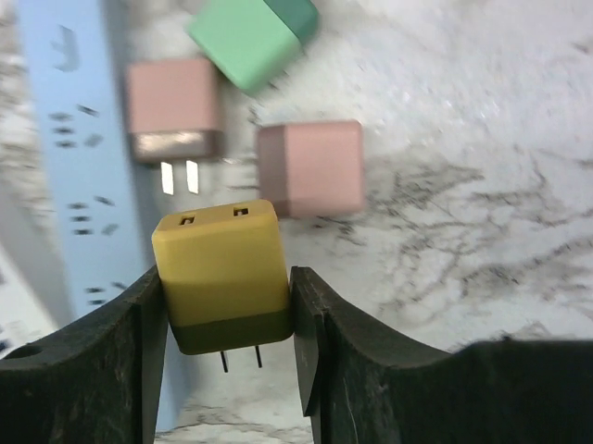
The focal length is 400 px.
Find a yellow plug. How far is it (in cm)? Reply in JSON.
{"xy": [224, 272], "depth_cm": 12.4}
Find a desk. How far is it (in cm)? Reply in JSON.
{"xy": [504, 185], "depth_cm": 18.5}
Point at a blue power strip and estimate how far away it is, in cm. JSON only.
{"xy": [78, 139], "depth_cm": 18.6}
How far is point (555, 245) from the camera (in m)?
0.185
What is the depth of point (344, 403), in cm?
7.2
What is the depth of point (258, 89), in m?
0.184
